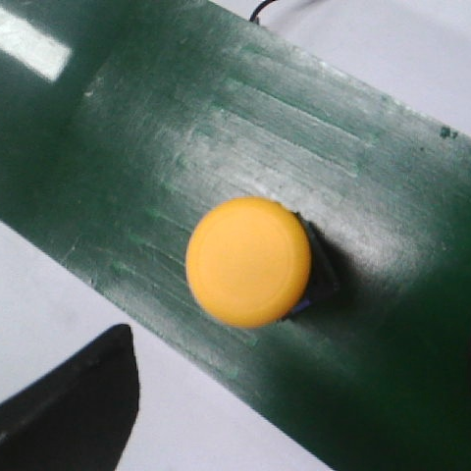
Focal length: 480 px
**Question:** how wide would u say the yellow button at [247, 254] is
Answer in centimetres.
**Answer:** 3.7 cm

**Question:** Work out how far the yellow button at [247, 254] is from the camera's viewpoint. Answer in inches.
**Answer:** 5.4 in

